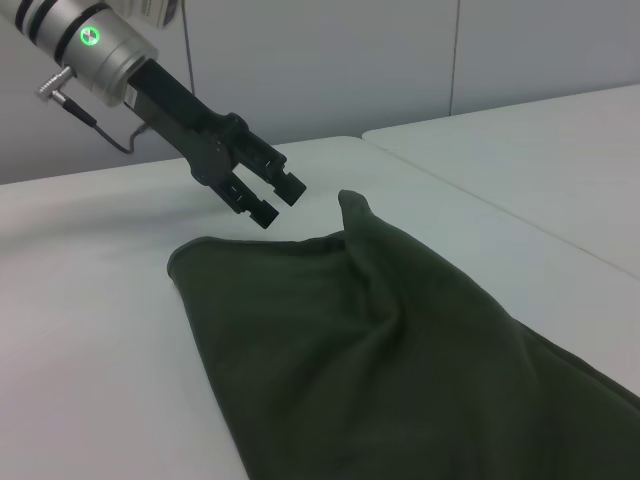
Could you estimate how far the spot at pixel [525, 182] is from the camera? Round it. Around 66cm.
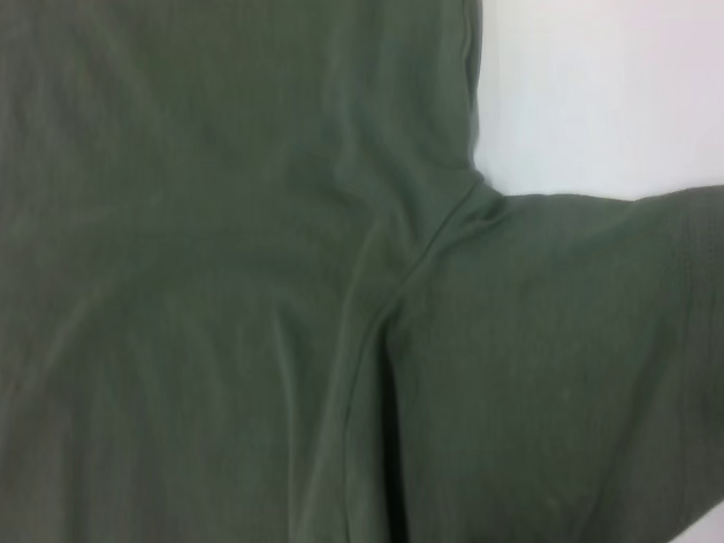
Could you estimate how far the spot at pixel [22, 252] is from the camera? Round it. Around 34cm.
